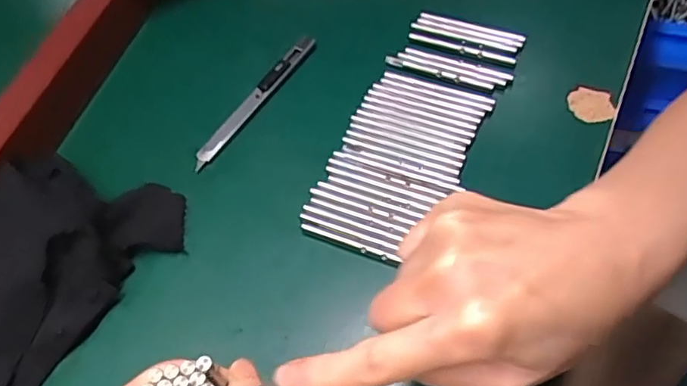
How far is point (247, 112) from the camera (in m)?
0.401
